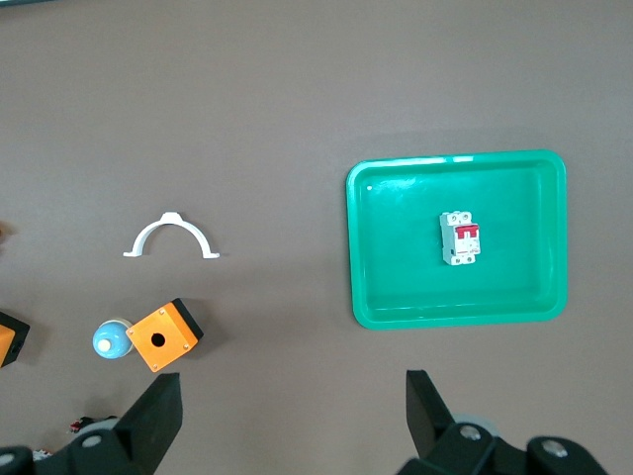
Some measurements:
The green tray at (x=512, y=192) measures 33.2 cm across.
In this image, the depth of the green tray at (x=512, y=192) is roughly 60.3 cm.
